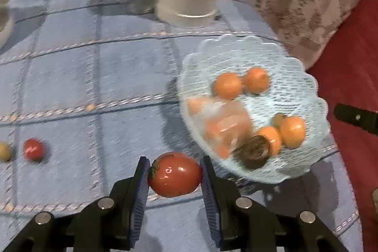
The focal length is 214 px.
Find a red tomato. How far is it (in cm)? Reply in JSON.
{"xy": [175, 174], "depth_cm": 10.8}
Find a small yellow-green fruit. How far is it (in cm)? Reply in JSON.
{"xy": [2, 151], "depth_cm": 20.8}
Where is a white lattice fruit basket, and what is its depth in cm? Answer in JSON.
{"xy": [298, 74], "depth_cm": 29.4}
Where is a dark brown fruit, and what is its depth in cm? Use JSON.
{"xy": [253, 153], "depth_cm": 21.8}
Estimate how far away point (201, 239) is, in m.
0.205
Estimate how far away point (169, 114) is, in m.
0.283
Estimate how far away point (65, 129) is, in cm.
25.6
